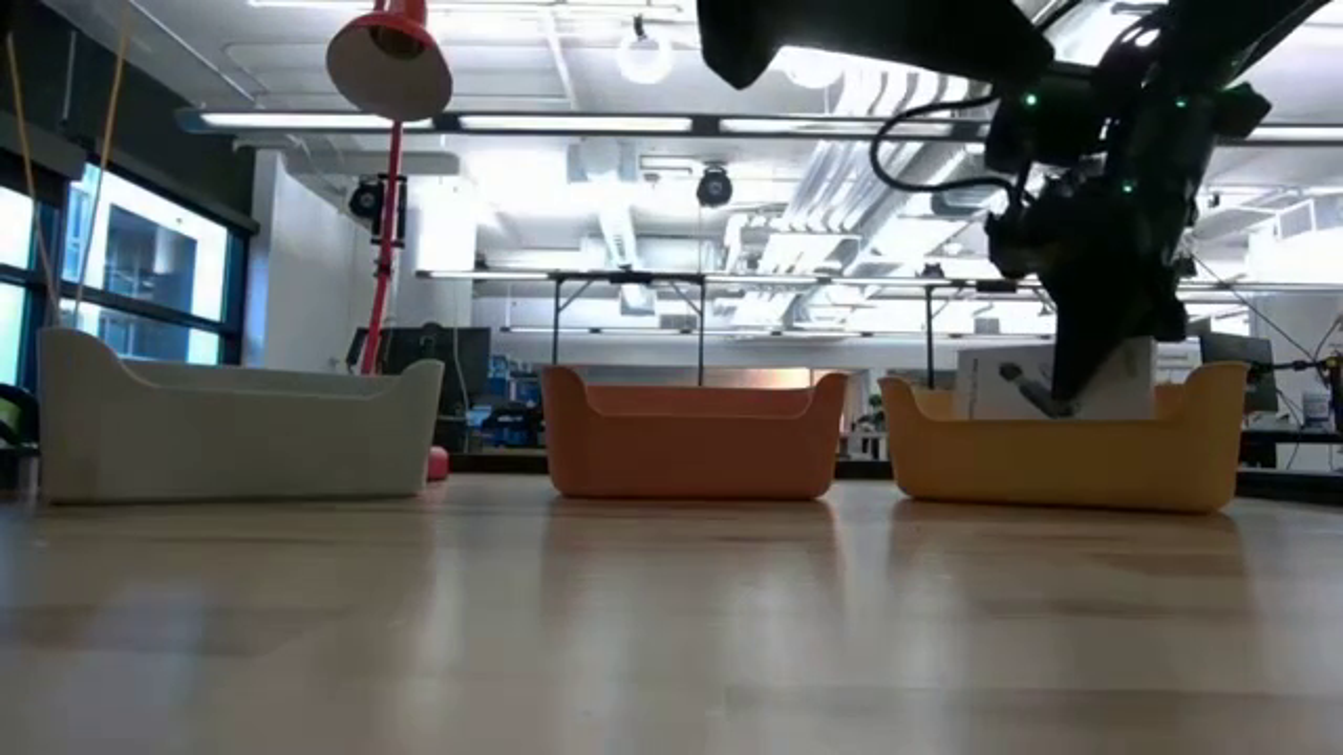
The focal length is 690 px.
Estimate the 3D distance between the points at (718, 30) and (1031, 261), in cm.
35.9
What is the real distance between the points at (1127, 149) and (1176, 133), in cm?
2.5
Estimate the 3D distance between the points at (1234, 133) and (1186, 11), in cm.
8.9
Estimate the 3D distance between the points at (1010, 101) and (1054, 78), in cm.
3.2
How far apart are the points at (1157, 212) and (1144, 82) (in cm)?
13.1
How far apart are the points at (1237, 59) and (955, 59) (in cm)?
39.0
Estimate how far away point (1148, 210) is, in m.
0.417
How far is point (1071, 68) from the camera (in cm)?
46.4
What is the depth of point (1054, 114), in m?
0.449
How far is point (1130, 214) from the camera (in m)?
0.361
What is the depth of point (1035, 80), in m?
0.458
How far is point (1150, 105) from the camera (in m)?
0.430
